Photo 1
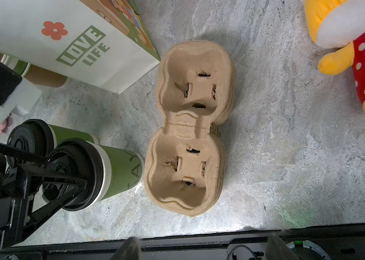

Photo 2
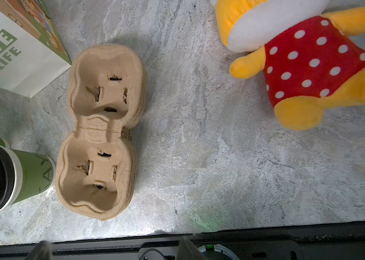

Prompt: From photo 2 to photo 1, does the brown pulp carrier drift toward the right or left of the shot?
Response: right

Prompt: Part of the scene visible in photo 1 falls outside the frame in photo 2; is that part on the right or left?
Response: left

